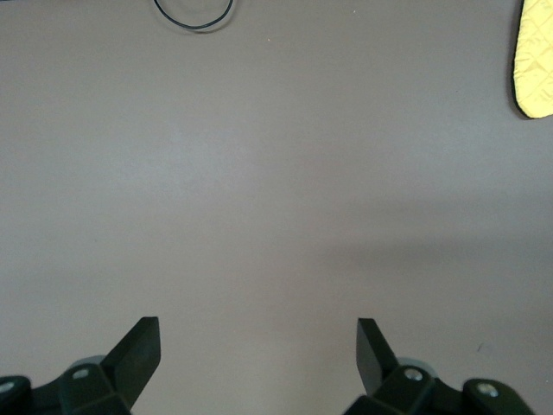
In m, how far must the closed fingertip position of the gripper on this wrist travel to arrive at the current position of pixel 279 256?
0.457

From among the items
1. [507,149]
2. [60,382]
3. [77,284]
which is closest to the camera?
[60,382]

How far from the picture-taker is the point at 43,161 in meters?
0.624

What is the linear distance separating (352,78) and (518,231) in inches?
16.02

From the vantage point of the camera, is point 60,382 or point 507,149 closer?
point 60,382

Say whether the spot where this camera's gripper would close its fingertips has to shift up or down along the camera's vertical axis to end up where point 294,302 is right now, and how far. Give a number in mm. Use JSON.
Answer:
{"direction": "down", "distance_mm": 108}

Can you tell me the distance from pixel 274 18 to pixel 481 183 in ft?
1.546

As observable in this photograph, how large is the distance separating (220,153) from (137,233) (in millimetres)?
219

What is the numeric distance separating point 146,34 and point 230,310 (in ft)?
1.735

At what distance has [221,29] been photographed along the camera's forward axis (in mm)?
591

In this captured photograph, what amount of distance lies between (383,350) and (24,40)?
78.6 centimetres

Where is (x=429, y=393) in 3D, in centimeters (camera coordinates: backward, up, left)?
(-9.8, -5.4, -4.4)

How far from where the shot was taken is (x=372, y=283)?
61.8 cm

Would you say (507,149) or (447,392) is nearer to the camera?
(447,392)

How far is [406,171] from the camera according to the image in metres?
0.599

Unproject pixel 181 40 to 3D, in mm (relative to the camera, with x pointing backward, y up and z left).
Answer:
(-595, 306, 174)

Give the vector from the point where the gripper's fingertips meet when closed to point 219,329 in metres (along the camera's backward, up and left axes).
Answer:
(-0.474, -0.164, 0.103)

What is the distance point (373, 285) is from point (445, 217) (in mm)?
179

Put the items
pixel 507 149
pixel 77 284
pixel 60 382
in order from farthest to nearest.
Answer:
pixel 77 284 → pixel 507 149 → pixel 60 382

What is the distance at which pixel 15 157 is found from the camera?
62.6 centimetres

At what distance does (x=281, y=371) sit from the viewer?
2.102 feet

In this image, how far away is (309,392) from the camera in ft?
2.108

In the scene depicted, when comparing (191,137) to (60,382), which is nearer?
(60,382)

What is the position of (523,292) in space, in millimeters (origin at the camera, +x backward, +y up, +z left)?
(-610, -150, -448)

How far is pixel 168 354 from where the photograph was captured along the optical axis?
2.124ft

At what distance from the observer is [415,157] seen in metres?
0.596

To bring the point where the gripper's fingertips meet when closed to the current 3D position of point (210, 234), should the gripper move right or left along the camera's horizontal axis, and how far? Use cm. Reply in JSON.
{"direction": "left", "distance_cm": 11.7}
